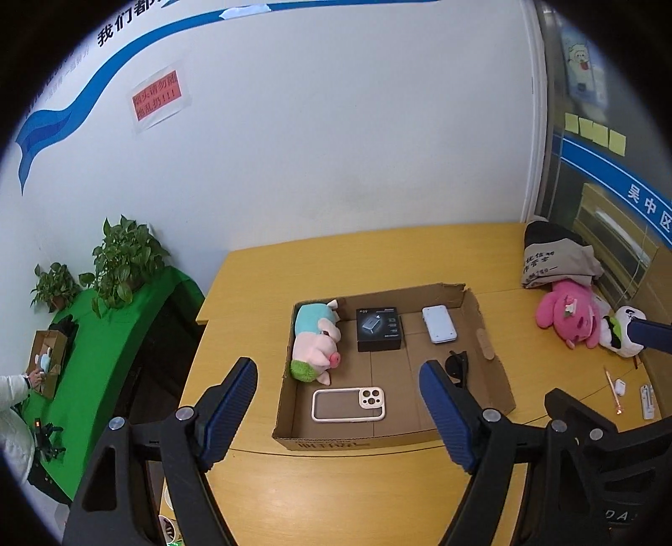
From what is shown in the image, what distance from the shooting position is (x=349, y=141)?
0.739 meters

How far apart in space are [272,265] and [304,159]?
0.394m

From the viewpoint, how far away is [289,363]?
0.539 meters

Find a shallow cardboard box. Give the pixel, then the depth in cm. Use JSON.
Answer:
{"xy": [500, 378], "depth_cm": 43.0}

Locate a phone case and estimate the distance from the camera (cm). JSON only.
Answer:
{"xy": [349, 404], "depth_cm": 51.2}

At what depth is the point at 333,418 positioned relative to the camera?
0.494 metres

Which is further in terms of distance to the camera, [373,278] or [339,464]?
[373,278]

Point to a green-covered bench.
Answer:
(105, 344)

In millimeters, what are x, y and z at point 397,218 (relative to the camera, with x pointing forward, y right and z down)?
(933, 231, -264)

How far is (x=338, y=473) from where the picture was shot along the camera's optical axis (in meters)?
0.407

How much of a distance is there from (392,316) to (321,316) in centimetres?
17.6

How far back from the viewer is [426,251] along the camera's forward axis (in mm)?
845

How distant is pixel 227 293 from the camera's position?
0.850 metres

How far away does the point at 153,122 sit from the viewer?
63.1 cm

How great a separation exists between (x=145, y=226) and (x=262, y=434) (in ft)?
3.330

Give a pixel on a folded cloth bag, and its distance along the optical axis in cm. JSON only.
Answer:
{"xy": [555, 261], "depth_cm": 56.5}

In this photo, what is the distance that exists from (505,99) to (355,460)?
1110 mm

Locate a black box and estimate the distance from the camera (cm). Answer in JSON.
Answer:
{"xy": [378, 328], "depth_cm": 60.0}

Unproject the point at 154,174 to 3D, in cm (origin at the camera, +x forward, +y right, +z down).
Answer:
(78.1, -73.8, -45.9)

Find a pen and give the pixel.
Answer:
(612, 389)

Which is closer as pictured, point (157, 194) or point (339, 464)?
point (339, 464)

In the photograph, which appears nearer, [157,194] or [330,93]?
[330,93]

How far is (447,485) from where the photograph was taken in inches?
13.71
